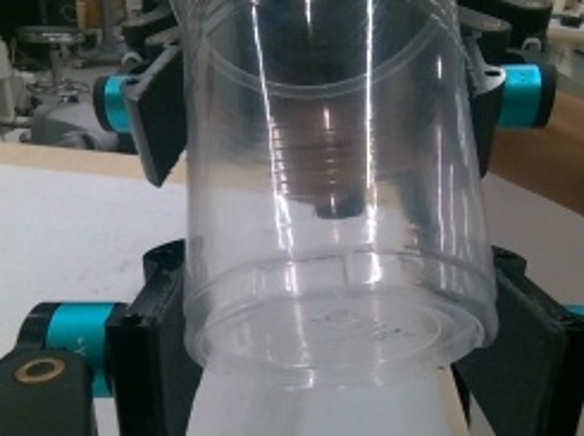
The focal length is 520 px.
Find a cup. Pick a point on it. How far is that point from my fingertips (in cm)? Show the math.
Where the fingertips would meet: pixel (325, 308), depth ≈ 11.4 cm
Cup: pixel (337, 227), depth ≈ 7.8 cm
Forward = object depth − fingertip depth = 7.8 − 11.4 = -3.6 cm
Right of the fingertips ≈ -0.1 cm
Down from the fingertips ≈ -1.4 cm
Straight-line distance = √(forward² + right² + down²) = √((-3.6)² + (-0.1)² + (-1.4)²) = 3.9 cm
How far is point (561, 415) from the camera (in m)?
0.08
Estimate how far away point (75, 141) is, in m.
1.82
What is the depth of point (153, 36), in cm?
16.4
